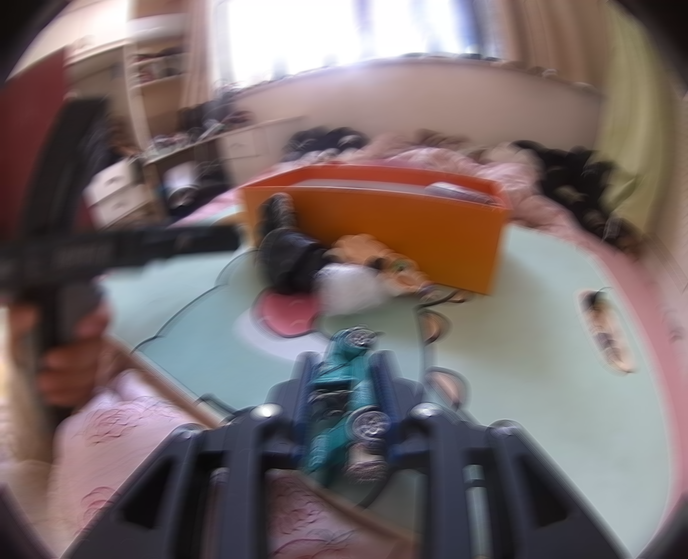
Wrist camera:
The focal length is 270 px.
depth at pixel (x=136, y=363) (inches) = 5.5
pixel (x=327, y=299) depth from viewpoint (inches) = 6.2
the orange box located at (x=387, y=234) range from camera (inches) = 7.4
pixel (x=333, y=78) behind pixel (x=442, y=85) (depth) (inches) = 9.4
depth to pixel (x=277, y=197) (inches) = 7.5
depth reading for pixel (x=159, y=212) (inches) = 60.5
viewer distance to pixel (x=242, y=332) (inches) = 6.5
